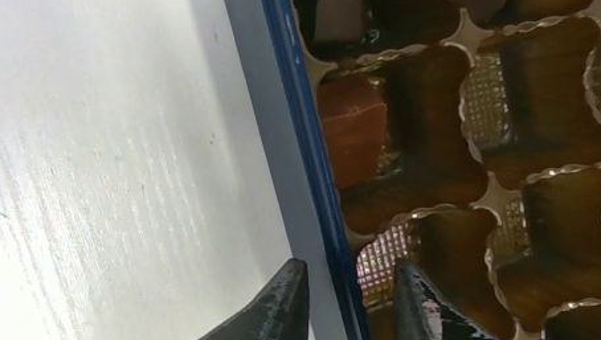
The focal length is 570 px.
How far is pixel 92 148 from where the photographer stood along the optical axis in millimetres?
171

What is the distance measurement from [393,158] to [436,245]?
0.028m

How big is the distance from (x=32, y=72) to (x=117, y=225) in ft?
0.158

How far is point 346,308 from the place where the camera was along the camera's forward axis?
5.12 inches

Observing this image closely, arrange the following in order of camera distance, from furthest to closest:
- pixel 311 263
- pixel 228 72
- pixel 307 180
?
1. pixel 228 72
2. pixel 311 263
3. pixel 307 180

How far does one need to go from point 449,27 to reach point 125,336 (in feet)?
0.426

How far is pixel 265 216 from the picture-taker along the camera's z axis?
184 mm

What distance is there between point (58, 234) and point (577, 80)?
159 millimetres

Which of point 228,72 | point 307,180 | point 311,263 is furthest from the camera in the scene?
point 228,72

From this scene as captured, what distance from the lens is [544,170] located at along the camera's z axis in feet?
0.548

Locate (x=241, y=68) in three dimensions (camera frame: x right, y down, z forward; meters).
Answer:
(-0.017, -0.031, 0.179)

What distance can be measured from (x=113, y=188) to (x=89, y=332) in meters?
0.044

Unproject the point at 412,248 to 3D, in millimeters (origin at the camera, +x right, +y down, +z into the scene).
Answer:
(33, 23, 164)

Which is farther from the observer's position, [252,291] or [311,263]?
[252,291]

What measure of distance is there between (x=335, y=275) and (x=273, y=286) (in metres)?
0.016

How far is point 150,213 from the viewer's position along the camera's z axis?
0.176 m

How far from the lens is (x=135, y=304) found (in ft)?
0.580

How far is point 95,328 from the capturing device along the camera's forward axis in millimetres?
174

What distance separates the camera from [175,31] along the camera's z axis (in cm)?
17.4

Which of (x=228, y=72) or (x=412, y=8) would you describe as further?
(x=228, y=72)

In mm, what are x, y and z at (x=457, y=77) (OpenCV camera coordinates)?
(41, -24, 146)

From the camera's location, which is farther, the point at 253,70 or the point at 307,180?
the point at 253,70

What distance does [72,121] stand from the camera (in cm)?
16.9
